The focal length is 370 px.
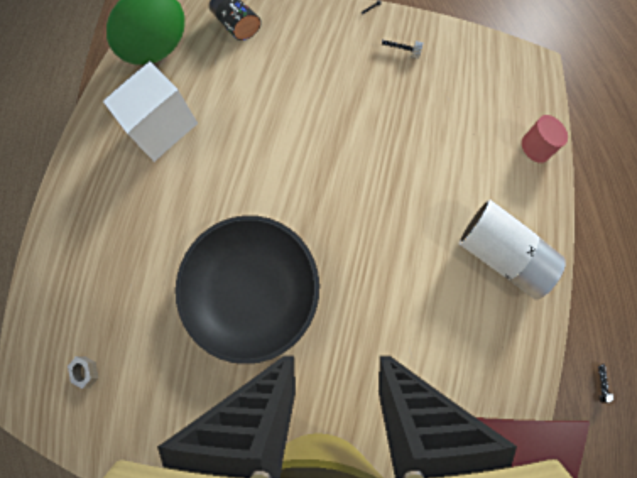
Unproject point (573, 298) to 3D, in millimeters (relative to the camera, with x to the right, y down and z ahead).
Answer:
(175, 38, 208)

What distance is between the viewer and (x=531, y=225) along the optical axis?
22.2 centimetres

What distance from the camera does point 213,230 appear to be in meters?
0.209

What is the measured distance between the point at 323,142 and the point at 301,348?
5.30 inches

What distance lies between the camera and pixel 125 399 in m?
0.203

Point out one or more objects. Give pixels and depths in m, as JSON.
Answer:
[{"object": "bowl", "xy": [247, 289], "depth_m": 0.215}, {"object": "nut", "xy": [78, 375], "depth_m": 0.204}, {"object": "cylinder", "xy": [544, 139], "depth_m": 0.210}, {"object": "battery", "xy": [512, 250], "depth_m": 0.187}, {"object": "block", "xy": [151, 110], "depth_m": 0.209}, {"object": "bolt", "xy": [604, 385], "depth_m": 0.184}]

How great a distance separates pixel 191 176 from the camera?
0.793 feet

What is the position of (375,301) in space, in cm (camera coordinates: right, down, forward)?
(3.4, 3.7, 21.4)

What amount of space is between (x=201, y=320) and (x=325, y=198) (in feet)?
0.349

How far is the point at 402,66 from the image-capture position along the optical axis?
0.260 m

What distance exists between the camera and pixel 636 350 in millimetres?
193

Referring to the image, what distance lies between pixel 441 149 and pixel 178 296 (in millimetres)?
194

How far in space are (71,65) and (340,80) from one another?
178.6 cm

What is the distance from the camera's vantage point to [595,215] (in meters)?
0.223

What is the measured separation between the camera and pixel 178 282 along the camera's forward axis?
0.201 m
